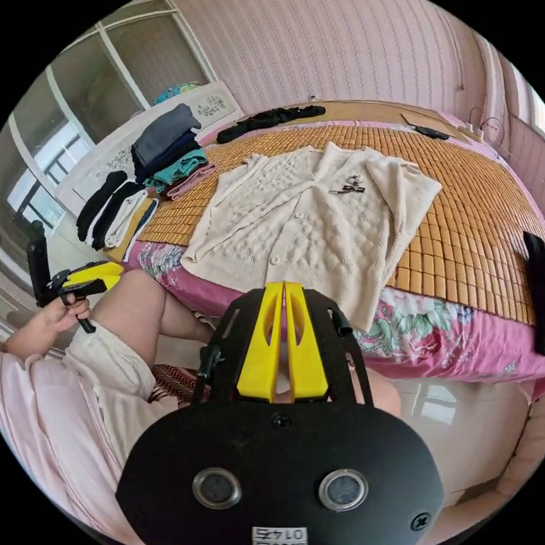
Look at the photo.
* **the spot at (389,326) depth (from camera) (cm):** 20.6
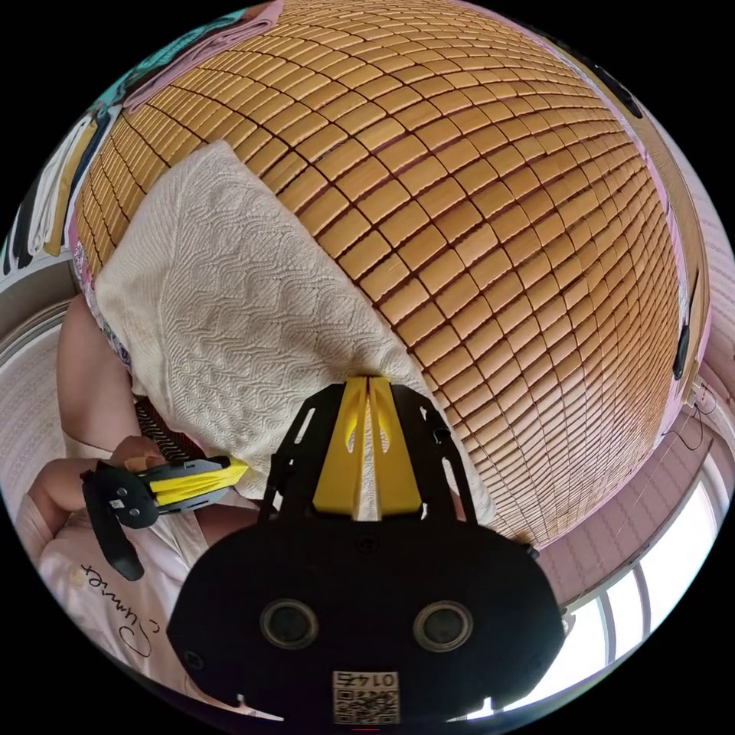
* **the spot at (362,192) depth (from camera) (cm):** 11.8
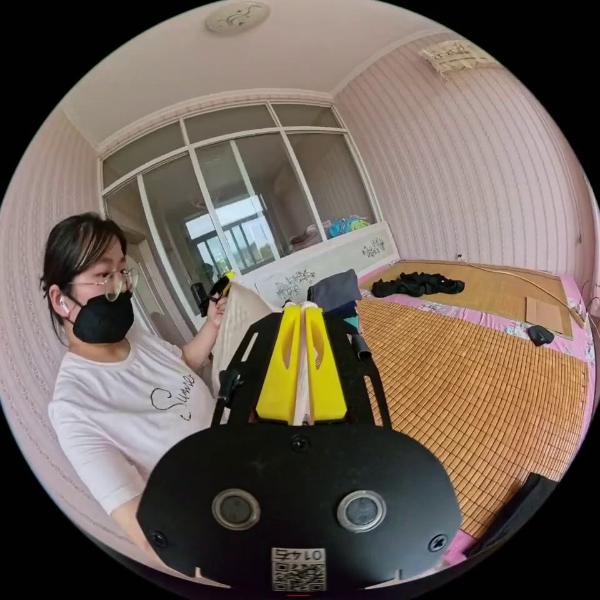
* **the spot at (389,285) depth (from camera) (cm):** 132.4
